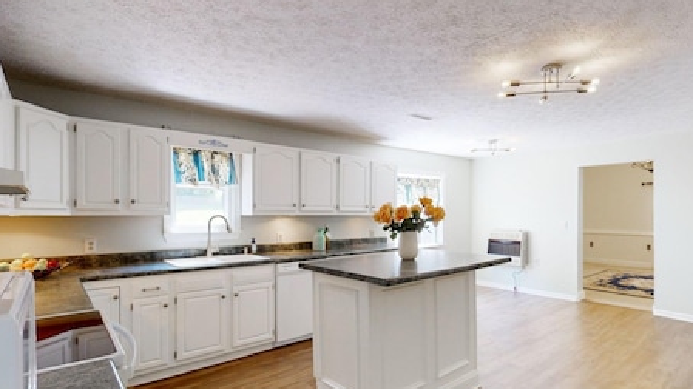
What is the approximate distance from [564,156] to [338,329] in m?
4.77

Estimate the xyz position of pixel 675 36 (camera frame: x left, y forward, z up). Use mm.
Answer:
(-1883, 2071, 901)

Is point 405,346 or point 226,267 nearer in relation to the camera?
point 405,346

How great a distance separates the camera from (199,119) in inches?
158

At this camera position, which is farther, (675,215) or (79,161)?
(675,215)

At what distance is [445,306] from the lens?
2594 millimetres

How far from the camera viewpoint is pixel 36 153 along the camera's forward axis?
285 centimetres

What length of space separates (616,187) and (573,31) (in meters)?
7.82

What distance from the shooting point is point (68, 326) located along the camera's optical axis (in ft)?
5.69

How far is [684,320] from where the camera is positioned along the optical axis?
4.20m

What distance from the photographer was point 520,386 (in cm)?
277

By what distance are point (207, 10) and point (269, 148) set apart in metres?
2.12

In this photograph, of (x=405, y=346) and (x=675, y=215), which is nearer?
(x=405, y=346)

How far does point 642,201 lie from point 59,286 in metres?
9.78

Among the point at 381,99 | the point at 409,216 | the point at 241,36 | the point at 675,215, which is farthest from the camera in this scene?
the point at 675,215

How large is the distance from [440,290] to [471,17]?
1.69 m

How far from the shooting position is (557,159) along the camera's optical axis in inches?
221

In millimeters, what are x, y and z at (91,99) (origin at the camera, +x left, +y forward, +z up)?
(2122, 3493, 788)

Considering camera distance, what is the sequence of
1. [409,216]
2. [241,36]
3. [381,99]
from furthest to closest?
[381,99] > [409,216] > [241,36]

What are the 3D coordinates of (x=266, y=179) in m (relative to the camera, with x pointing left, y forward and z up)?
(0.81, 4.09, 0.14)

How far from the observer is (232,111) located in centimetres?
398

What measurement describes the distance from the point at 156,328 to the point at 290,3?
2.60 metres

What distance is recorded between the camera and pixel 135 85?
3252mm
